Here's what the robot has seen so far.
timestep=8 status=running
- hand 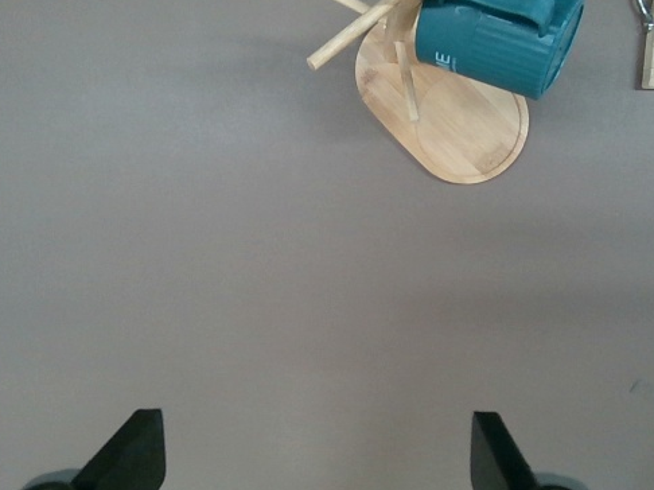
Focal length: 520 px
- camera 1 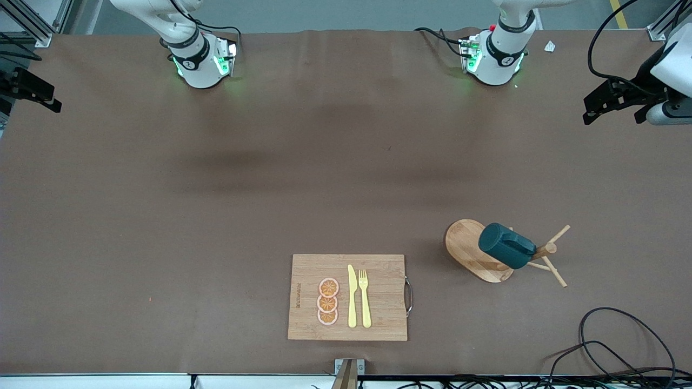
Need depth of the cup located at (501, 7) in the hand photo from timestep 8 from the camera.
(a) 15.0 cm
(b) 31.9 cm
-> (b)
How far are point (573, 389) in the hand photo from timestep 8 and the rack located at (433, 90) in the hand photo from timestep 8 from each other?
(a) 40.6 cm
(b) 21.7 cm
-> (a)
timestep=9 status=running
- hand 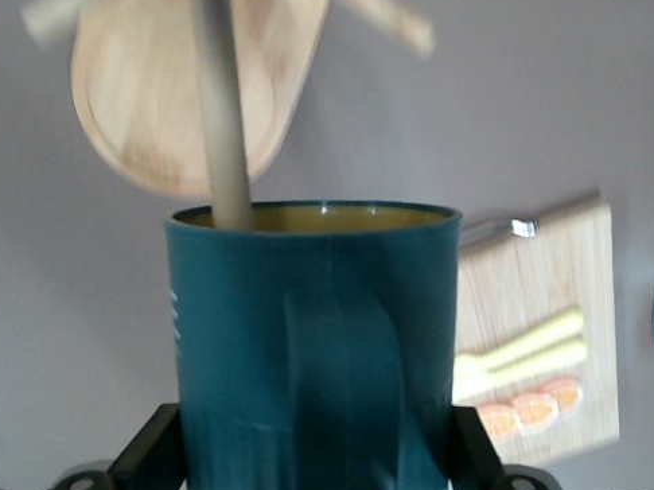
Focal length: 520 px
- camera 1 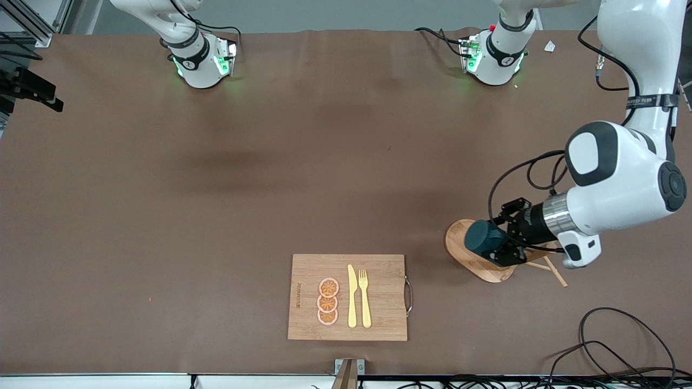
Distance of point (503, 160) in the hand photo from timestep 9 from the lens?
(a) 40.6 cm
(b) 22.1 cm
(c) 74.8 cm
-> (a)
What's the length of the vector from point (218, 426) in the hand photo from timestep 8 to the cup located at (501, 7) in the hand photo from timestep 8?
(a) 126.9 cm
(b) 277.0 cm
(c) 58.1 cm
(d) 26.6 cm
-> (c)
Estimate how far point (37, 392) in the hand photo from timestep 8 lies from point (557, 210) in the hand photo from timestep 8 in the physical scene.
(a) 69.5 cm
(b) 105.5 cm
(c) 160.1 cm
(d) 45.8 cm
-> (a)
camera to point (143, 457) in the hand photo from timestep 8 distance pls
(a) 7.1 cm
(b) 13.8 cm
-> (b)
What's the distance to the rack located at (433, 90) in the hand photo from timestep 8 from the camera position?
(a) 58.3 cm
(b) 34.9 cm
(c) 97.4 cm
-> (a)
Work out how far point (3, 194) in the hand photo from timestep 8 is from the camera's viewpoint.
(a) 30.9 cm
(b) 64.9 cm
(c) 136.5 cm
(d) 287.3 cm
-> (b)
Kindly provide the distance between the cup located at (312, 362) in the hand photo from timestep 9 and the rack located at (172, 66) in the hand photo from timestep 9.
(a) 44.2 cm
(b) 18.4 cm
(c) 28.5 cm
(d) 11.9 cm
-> (c)
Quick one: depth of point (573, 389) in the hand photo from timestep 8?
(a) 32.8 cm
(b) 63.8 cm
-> (b)
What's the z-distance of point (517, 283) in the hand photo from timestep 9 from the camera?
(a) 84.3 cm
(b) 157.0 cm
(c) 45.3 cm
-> (c)
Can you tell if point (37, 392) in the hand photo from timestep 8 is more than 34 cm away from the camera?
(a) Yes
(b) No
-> (a)
